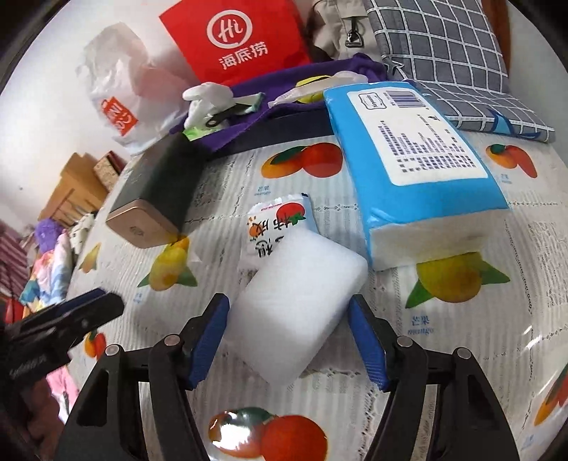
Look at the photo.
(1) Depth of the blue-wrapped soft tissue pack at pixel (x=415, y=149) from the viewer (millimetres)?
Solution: 100 mm.
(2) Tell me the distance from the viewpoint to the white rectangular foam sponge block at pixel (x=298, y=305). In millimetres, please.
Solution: 101 mm.
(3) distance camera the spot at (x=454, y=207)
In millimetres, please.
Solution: 79 mm.
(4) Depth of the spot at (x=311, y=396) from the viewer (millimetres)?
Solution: 106 mm.
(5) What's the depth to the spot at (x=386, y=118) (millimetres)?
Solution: 120 mm.
